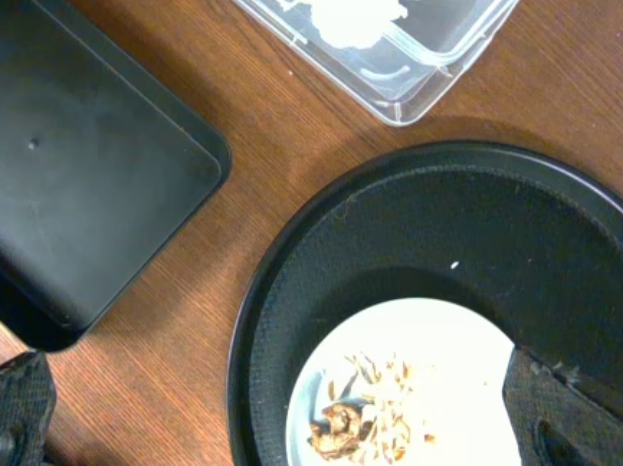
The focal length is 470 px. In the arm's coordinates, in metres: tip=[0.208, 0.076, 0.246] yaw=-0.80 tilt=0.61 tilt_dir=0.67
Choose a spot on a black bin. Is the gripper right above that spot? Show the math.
Black bin: at (23, 150)
Spot straight below the gripper: (256, 305)
Error right in the picture ≈ -0.178 m
Error up in the picture ≈ 0.113 m
Picture right, in the arm's axes = (cos(yaw), sin(yaw)) = (cos(-0.80), sin(-0.80)) = (0.697, -0.717)
Picture up, in the arm's axes = (-sin(yaw), cos(yaw)) = (0.717, 0.697)
Move = error right × picture right + error up × picture up = -0.178 × (0.697, -0.717) + 0.113 × (0.717, 0.697) = (-0.043, 0.206) m
Target = tip + move = (0.208, 0.076) + (-0.043, 0.206) = (0.165, 0.282) m
Distance to move = √((-0.043)² + 0.206²) = 0.210 m
Lined up (within 0.02 m)? 0.210 ≥ 0.02, so no
